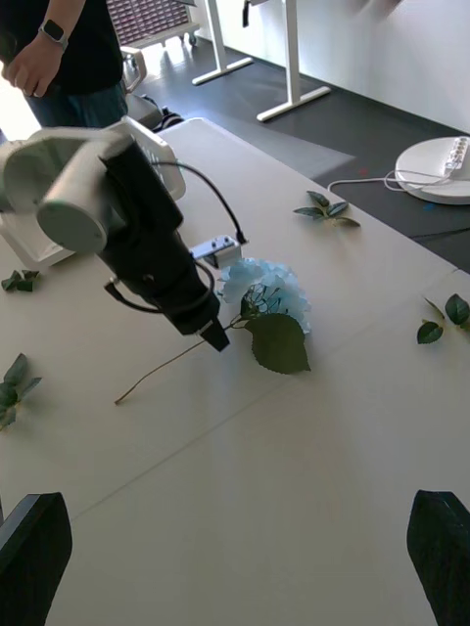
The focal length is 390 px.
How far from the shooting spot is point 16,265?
32.30 inches

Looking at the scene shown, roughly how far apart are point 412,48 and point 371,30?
1.075 ft

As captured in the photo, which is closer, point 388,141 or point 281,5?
point 388,141

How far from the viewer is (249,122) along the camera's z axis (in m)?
2.795

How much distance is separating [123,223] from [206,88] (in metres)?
3.554

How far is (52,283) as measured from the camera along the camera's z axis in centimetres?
76.1

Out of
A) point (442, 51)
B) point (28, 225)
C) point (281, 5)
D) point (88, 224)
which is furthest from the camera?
point (281, 5)

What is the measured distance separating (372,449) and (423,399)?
9.5 cm

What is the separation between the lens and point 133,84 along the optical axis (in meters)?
2.108

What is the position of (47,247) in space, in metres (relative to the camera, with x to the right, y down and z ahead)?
(-0.396, -0.144, 0.832)

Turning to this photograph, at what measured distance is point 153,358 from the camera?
598mm

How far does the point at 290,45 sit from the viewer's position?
2487mm

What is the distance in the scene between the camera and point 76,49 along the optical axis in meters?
1.197

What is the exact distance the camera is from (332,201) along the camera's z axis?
76.9cm

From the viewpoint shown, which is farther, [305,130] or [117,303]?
[305,130]

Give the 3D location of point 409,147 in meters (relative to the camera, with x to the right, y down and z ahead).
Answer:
(1.033, -0.963, 2.194)

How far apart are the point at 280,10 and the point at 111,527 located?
361.6 cm

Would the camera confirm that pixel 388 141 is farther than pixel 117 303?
Yes

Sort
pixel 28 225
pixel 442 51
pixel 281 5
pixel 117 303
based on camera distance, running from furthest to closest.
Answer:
pixel 281 5 → pixel 442 51 → pixel 28 225 → pixel 117 303

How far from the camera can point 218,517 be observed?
17.10 inches

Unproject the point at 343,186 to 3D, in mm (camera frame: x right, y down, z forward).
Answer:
(614, -697, 2085)

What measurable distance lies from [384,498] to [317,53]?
3222 mm

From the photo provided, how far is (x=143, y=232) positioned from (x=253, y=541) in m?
0.349
